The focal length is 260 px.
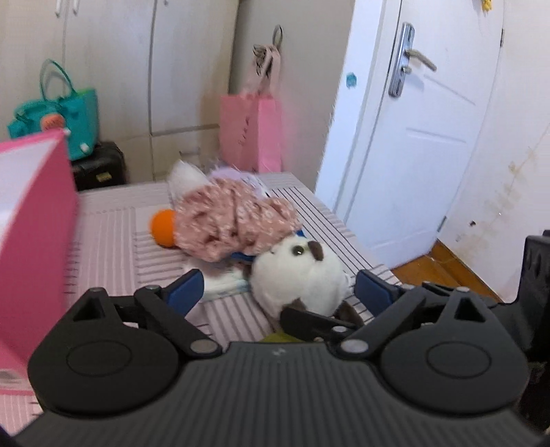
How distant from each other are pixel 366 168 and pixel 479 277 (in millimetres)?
1066

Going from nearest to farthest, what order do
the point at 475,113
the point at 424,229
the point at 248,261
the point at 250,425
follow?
the point at 250,425 → the point at 248,261 → the point at 475,113 → the point at 424,229

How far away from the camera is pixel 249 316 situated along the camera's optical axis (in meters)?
0.21

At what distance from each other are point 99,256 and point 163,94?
0.87 m

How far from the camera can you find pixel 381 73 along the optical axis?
1.784 feet

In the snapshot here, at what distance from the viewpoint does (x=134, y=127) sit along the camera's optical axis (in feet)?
2.88

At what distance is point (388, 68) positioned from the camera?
0.55 meters

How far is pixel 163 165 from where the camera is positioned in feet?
3.45

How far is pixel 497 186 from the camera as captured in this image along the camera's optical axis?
0.94 meters

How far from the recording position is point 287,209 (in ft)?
0.75

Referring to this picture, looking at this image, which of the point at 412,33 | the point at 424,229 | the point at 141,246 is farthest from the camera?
the point at 424,229

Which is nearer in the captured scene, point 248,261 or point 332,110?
point 248,261

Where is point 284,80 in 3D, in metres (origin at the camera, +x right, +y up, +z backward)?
(0.020, 0.396, -0.703)

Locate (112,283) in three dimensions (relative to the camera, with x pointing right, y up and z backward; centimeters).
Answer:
(-16.3, -7.0, -20.7)

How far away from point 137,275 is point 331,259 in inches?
7.35

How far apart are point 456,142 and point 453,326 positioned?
1127mm

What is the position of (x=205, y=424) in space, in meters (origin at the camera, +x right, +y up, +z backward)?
(-0.013, -0.038, -0.033)

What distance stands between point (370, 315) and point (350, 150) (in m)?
0.51

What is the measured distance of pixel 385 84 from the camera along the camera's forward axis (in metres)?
0.57

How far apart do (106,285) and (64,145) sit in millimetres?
190

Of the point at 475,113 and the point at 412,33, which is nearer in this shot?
the point at 412,33

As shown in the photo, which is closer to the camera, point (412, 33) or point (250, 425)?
point (250, 425)

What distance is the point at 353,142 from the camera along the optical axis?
63.7 cm
